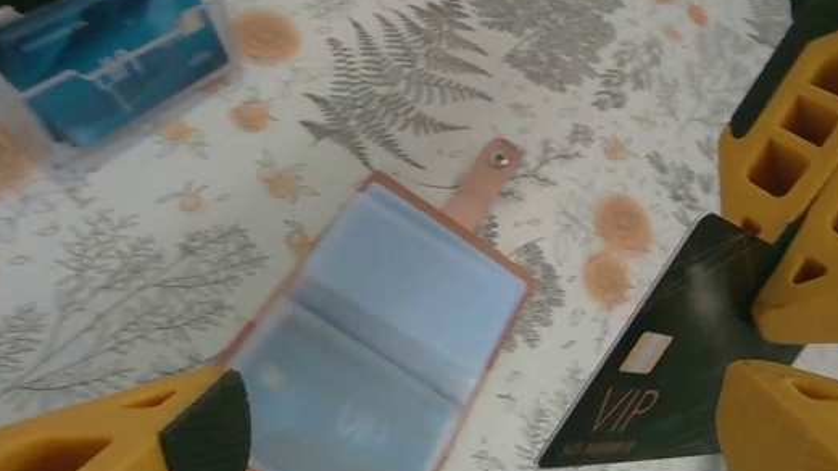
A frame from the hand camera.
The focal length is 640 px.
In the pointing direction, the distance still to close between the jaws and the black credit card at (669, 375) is 0.023 m.
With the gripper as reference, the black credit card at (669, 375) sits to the right.
